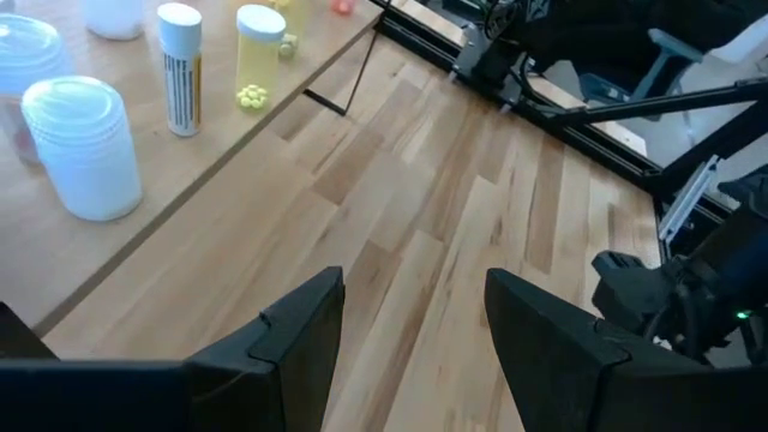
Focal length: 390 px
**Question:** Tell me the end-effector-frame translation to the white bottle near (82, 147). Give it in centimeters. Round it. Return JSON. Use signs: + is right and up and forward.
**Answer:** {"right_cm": -13, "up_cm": 3, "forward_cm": 5}

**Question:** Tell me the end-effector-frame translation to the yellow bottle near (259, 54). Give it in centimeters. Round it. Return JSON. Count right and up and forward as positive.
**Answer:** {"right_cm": -9, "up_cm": 7, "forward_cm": 16}

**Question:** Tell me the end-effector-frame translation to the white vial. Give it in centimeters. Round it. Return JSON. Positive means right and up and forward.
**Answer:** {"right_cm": -11, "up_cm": 6, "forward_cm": 11}

